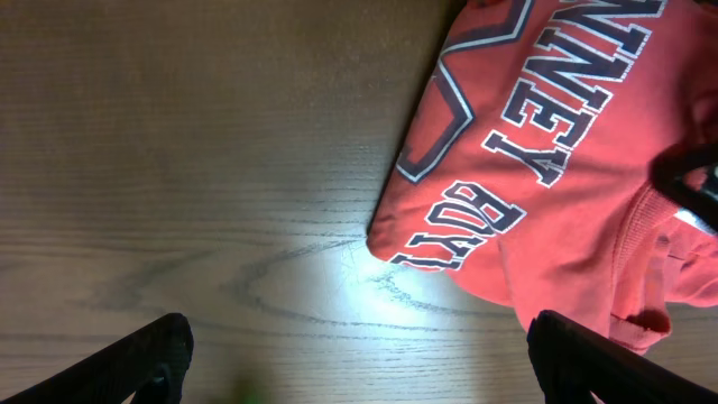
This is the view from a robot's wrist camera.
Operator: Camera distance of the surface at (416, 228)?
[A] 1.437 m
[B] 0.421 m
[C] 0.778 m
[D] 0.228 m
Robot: D
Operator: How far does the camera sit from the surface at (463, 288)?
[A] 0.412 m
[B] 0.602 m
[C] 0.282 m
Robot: C
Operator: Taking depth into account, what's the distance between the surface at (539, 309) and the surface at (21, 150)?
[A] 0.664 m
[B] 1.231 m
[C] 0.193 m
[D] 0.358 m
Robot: D
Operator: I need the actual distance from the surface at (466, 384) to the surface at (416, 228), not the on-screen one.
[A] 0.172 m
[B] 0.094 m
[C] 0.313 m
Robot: A
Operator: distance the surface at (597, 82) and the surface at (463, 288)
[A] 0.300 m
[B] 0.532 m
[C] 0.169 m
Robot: C
